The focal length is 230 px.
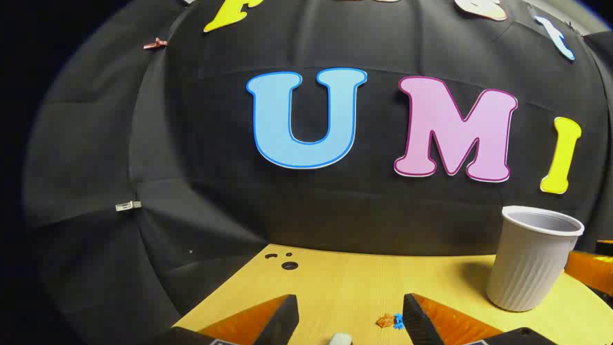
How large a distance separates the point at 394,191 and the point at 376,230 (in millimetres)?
153

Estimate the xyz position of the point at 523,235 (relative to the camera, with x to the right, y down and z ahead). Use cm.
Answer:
(41.5, 12.6, 25.7)

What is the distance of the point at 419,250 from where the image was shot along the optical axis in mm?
601

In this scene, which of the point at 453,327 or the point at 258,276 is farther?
the point at 258,276

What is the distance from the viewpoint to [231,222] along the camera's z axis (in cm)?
74.8

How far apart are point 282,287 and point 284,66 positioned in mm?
685

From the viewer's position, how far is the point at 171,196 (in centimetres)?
68.9

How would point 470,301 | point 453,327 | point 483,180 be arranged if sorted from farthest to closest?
point 483,180, point 470,301, point 453,327

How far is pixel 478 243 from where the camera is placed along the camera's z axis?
53.3cm

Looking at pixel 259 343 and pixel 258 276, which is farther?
pixel 258 276

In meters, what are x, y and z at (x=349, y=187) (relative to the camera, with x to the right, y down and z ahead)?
(0.122, 0.046, 0.615)

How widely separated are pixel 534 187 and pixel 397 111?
0.500 m

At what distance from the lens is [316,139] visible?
23.21 inches

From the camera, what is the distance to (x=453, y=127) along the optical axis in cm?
48.2

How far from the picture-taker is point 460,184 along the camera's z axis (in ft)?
1.708

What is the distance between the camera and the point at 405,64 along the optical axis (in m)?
0.487

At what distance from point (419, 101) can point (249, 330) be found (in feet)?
1.981

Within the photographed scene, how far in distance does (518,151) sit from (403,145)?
13.96 inches

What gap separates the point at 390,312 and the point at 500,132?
2.005 feet

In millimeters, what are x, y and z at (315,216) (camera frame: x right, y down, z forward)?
(25, 154, 669)

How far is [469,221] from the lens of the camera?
532 mm

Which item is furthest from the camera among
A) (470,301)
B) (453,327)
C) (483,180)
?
(483,180)

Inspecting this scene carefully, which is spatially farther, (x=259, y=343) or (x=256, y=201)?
(x=256, y=201)
